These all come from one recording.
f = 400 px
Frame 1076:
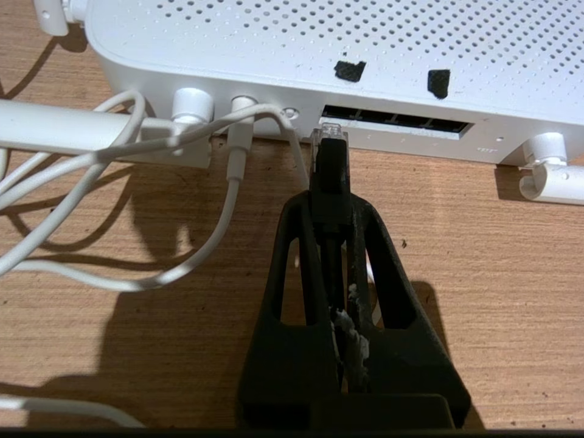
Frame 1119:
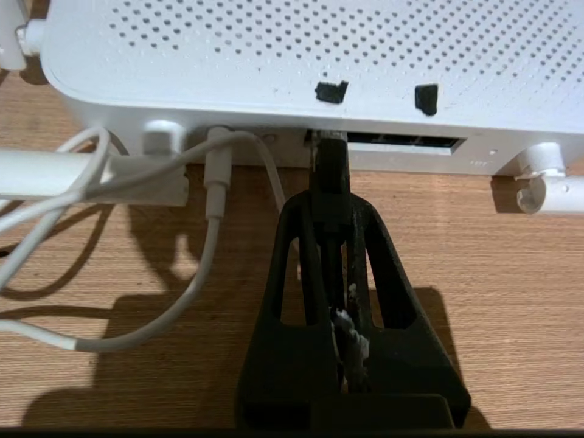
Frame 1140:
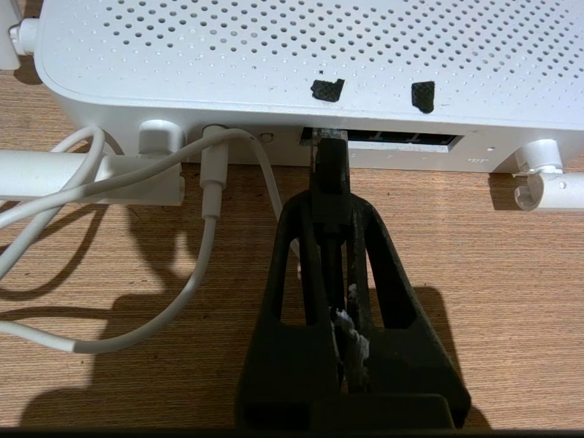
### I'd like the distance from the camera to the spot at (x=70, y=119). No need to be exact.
5 inches.

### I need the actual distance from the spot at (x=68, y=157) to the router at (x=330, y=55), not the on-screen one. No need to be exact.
3 inches.

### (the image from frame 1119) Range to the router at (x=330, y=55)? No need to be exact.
5 inches.

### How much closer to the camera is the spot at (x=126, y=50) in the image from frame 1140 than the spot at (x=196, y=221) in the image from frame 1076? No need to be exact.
1 inch.

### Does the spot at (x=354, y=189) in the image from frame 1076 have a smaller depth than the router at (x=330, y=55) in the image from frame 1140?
No.

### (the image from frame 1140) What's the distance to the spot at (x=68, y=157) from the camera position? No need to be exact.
4 inches.

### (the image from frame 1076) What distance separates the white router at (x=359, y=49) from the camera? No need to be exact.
5 inches.

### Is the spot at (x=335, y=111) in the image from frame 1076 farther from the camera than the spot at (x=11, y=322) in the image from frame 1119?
Yes.

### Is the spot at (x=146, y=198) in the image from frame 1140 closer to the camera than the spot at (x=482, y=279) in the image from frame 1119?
Yes.

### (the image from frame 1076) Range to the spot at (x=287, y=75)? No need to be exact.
5 inches.

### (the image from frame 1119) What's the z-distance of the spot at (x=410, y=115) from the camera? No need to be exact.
5 inches.

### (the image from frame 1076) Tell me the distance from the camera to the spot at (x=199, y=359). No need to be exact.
5 inches.

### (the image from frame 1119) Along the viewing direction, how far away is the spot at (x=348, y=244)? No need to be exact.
4 inches.

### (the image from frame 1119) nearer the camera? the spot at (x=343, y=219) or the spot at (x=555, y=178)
The spot at (x=343, y=219).

